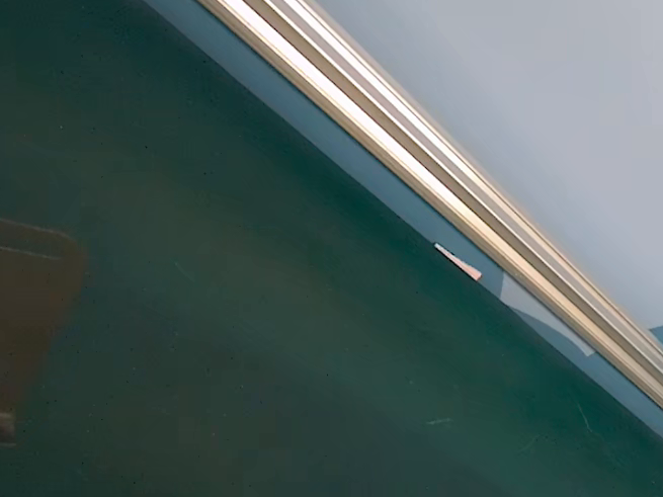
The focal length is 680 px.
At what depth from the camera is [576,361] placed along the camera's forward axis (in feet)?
1.936

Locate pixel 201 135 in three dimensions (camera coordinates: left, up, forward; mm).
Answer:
(65, 57, 444)

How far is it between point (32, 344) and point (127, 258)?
113 mm

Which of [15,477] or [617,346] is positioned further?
[617,346]

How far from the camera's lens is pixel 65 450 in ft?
1.087

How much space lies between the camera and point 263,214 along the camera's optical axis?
445 millimetres

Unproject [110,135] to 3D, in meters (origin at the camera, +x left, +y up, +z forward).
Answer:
(0.102, 0.050, 0.411)

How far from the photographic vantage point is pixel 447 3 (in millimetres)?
409

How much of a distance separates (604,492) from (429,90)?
0.348 m

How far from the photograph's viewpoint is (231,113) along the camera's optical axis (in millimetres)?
464

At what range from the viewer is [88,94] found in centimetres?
41.4

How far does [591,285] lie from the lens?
0.483 m

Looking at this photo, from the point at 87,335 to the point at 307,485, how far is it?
0.415 ft

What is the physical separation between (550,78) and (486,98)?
44 mm

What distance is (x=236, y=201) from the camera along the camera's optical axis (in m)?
0.438

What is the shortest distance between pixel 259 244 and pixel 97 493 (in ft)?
0.512

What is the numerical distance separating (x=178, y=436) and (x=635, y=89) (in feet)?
1.034

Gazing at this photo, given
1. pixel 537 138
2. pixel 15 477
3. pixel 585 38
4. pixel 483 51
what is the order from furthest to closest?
pixel 537 138 > pixel 483 51 > pixel 585 38 > pixel 15 477

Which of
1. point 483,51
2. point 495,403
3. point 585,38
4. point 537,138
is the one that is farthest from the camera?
point 495,403

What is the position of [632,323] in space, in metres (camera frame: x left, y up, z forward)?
(-0.236, -0.055, 0.500)

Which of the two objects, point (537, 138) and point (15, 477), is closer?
point (15, 477)

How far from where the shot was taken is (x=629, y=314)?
501 mm

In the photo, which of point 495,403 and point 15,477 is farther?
point 495,403
